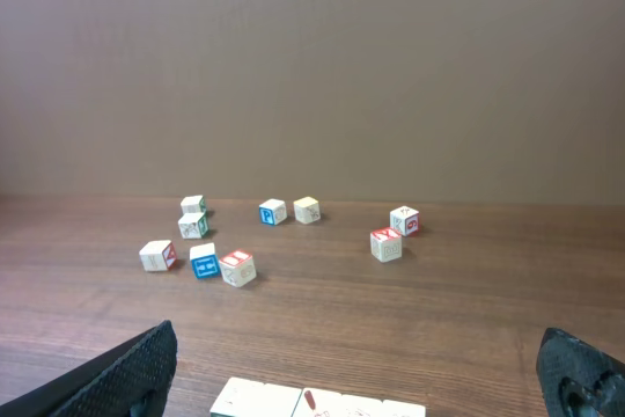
Distance of the pale block at (385, 236) from the gripper fingertips?
1) 38 centimetres 2) 23 centimetres
-> 1)
Relative to the gripper, is the blue-marked cube at (203, 254) on the left?
1) Yes 2) No
-> 1)
Robot, how far forward along the gripper's pointing direction is the blue-marked cube at (203, 254) from your fingertips?
1) 197 centimetres 2) 108 centimetres 3) 59 centimetres 4) 32 centimetres
-> 4)
